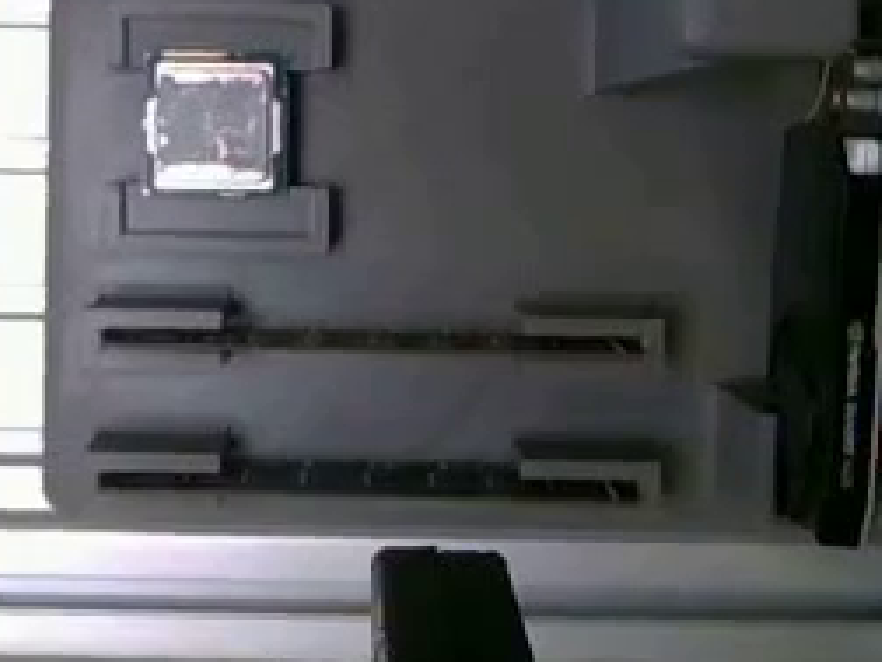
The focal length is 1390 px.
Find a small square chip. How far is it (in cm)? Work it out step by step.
Position in the image: (215, 117)
Opposite edges: (145, 124), (285, 124)
Size in the image = 285 - 145 = 140 px
Physical size ~ 3.5 cm
Distance = focal length * physical size / size in the image = 1390 * 3.5 / 140 = 34.8 cm
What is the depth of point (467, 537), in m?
0.368
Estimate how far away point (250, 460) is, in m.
0.360
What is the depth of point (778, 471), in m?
0.325
